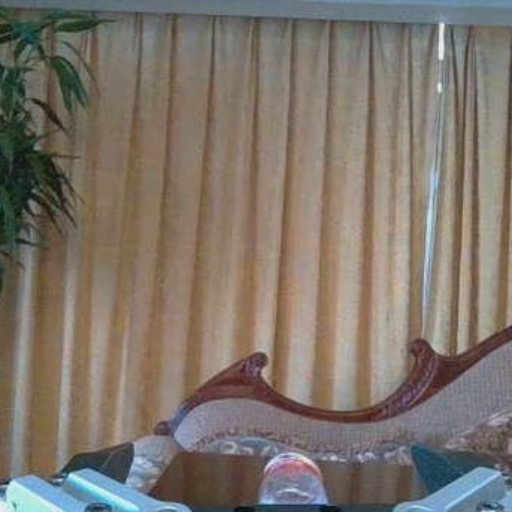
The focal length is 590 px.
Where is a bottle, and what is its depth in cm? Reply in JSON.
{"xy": [290, 478], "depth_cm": 56.0}
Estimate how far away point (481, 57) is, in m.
2.571
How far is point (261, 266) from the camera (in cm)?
255.5
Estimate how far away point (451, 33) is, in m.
2.568
